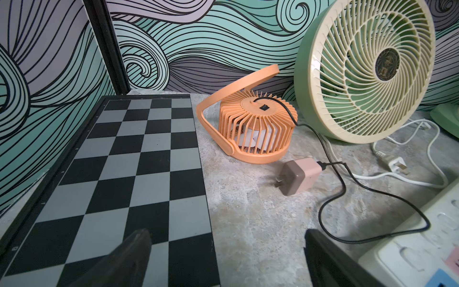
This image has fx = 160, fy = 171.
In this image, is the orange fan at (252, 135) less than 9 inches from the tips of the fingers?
Yes
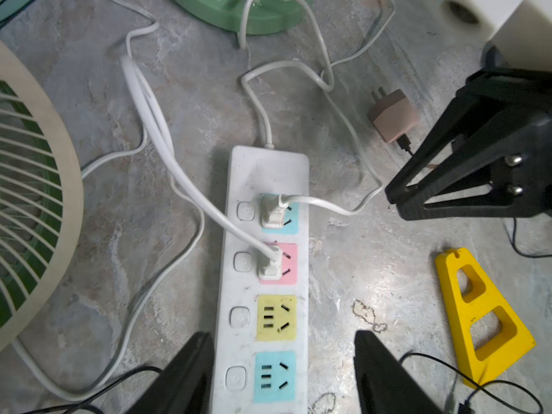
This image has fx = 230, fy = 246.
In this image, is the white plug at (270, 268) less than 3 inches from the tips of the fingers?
No
